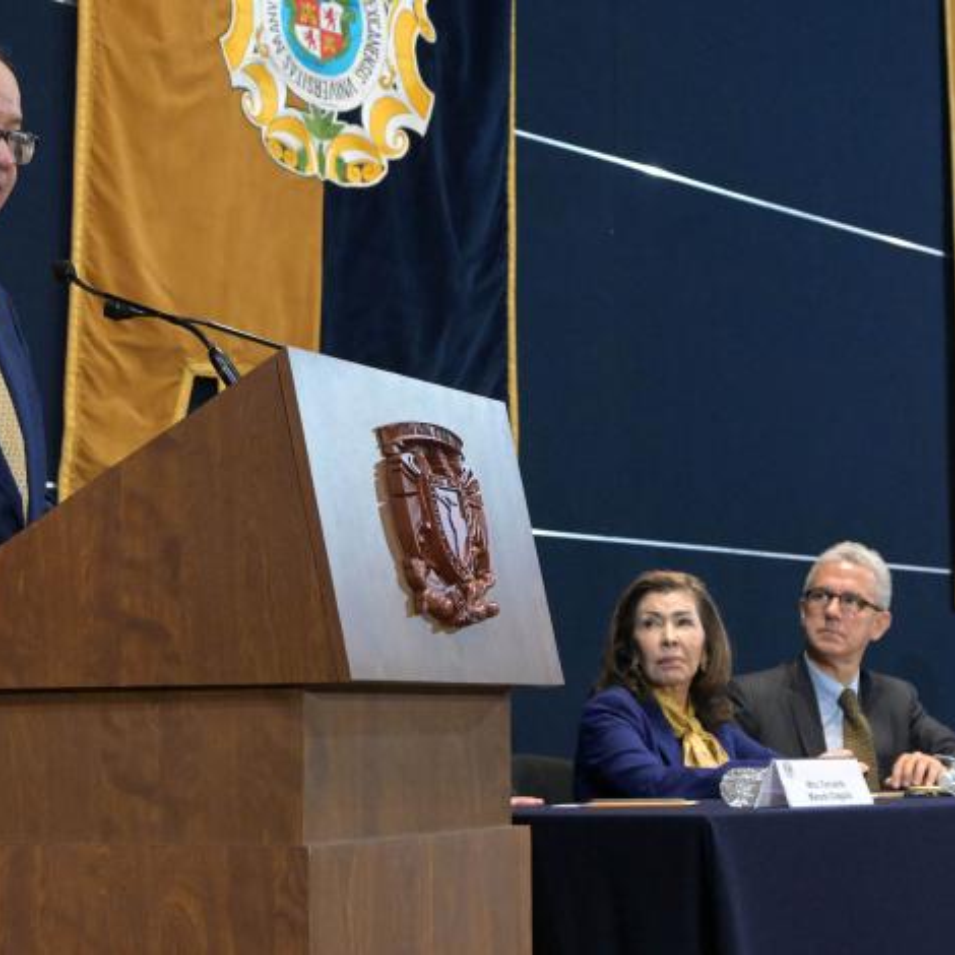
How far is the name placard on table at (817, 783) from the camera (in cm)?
272.9
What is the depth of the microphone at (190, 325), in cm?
216.4
